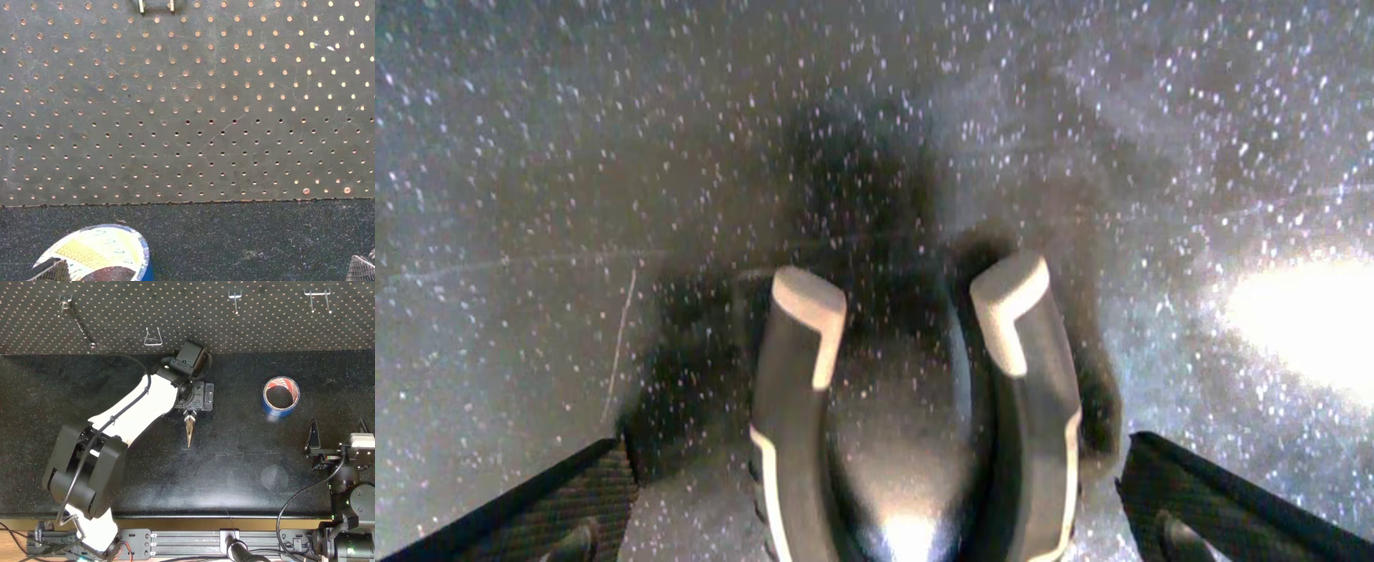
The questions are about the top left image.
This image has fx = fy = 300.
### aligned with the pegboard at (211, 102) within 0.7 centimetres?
no

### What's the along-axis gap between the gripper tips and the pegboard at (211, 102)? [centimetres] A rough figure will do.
around 25 centimetres

